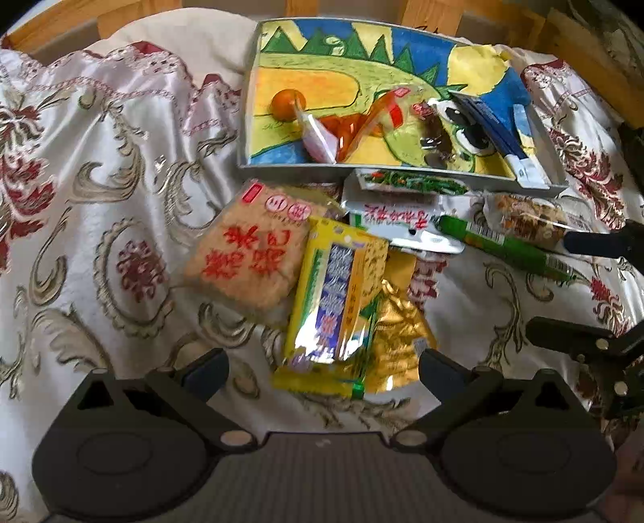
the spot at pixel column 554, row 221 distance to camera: 21.4 centimeters.
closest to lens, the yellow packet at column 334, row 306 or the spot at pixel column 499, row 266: The yellow packet at column 334, row 306.
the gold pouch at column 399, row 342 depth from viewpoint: 19.4 centimeters.
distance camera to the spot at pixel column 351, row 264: 18.8 centimeters.
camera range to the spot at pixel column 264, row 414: 15.3 centimeters.
